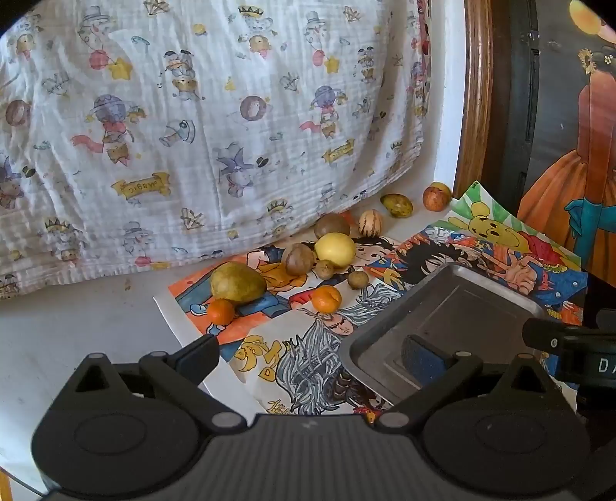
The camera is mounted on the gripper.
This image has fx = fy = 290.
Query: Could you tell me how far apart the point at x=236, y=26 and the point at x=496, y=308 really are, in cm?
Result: Around 53.7 cm.
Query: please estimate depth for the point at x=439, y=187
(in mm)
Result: Around 693 mm.
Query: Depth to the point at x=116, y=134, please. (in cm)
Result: Around 24.4 cm.
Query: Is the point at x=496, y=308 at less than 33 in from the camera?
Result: Yes.
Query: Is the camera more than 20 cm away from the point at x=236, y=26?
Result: Yes.
